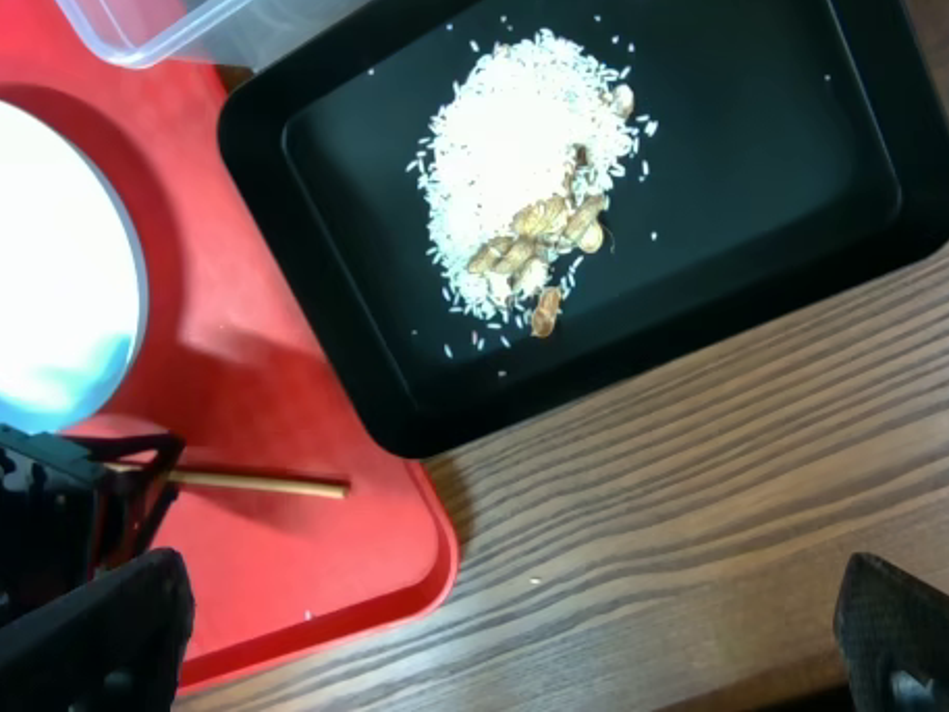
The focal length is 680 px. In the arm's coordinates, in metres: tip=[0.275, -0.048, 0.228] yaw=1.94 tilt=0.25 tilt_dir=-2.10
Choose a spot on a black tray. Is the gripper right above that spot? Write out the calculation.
Black tray: at (802, 192)
Spot straight below the gripper: (593, 300)
Gap right in the picture ≈ 0.089 m
Gap up in the picture ≈ 0.052 m
Picture right, in the arm's axes = (cos(yaw), sin(yaw)) = (cos(1.94), sin(1.94)) = (-0.361, 0.933)
Picture up, in the arm's axes = (-sin(yaw), cos(yaw)) = (-0.933, -0.361)
Move = gap right × picture right + gap up × picture up = 0.089 × (-0.361, 0.933) + 0.052 × (-0.933, -0.361) = (-0.081, 0.064) m
Target = tip + move = (0.275, -0.048) + (-0.081, 0.064) = (0.194, 0.016) m
Length of the move = √((-0.081)² + 0.064²) = 0.103 m
Lined up (within 0.02 m)? 0.103 ≥ 0.02, so no
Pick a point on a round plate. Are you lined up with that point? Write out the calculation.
Round plate: at (1, 264)
Spot straight below the gripper: (593, 300)
Gap right in the picture ≈ -0.331 m
Gap up in the picture ≈ 0.006 m
Picture right, in the arm's axes = (cos(yaw), sin(yaw)) = (cos(1.94), sin(1.94)) = (-0.361, 0.933)
Picture up, in the arm's axes = (-sin(yaw), cos(yaw)) = (-0.933, -0.361)
Move = gap right × picture right + gap up × picture up = -0.331 × (-0.361, 0.933) + 0.006 × (-0.933, -0.361) = (0.114, -0.311) m
Target = tip + move = (0.275, -0.048) + (0.114, -0.311) = (0.389, -0.359) m
Length of the move = √(0.114² + (-0.311)²) = 0.331 m
Lined up (within 0.02 m)? 0.331 ≥ 0.02, so no
